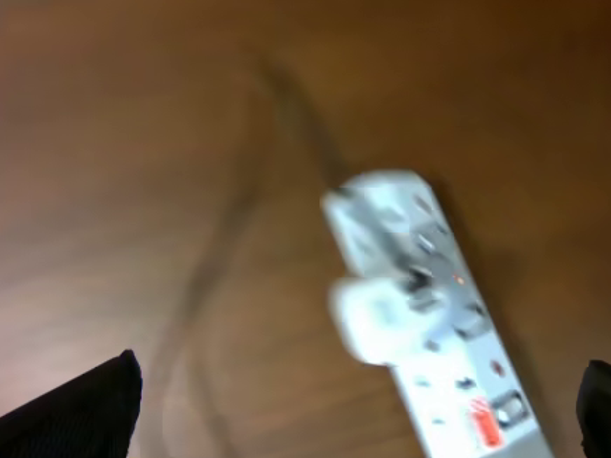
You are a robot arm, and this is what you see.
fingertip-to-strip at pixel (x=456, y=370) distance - 188 mm
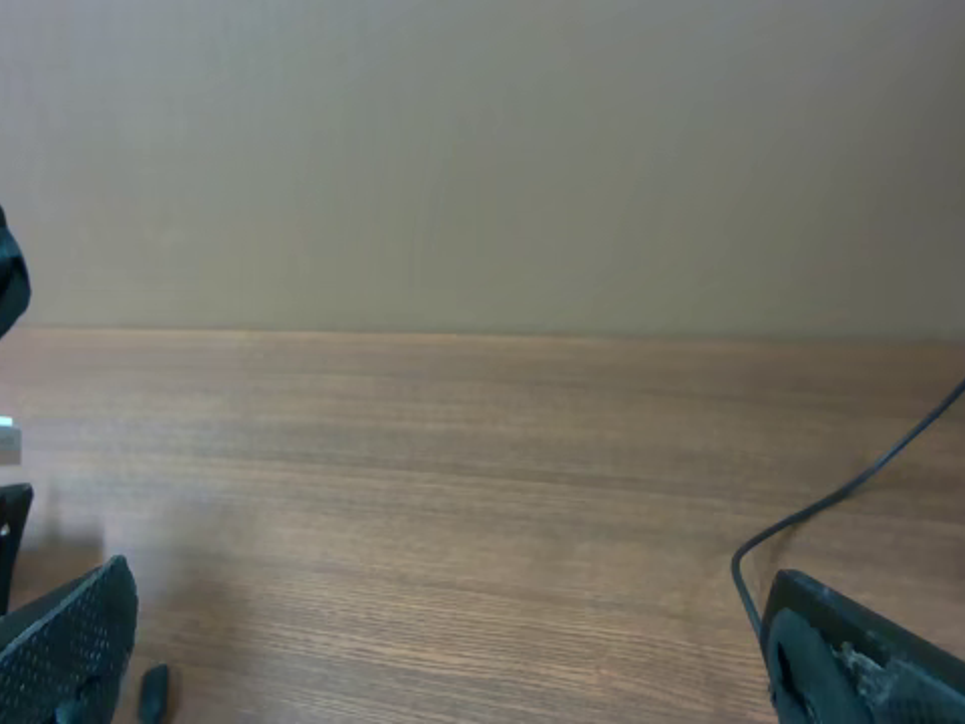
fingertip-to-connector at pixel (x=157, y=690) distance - 265 mm
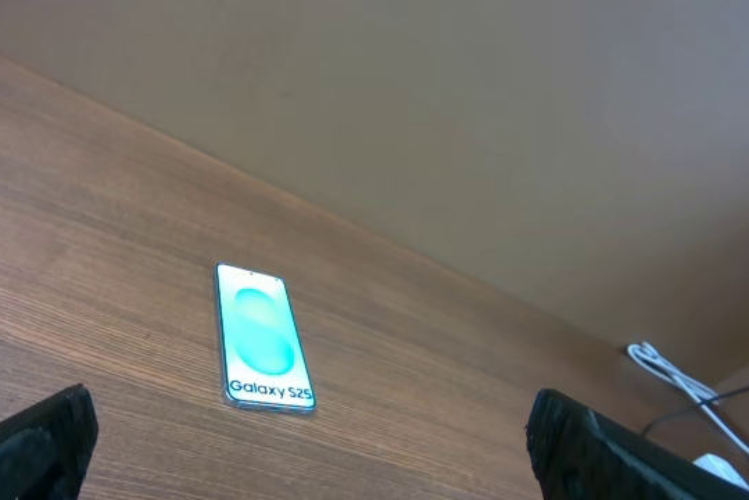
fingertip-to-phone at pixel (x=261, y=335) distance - 266 mm
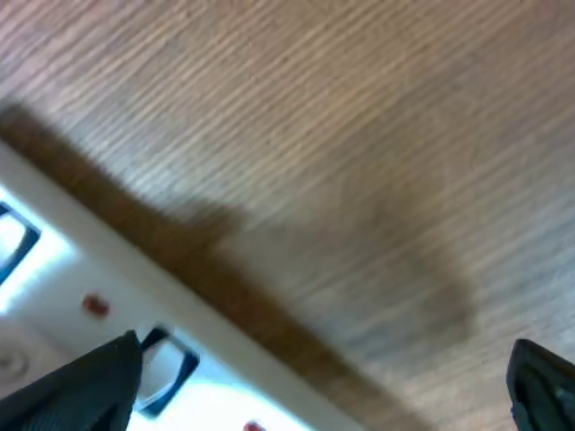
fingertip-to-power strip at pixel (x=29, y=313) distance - 84 mm
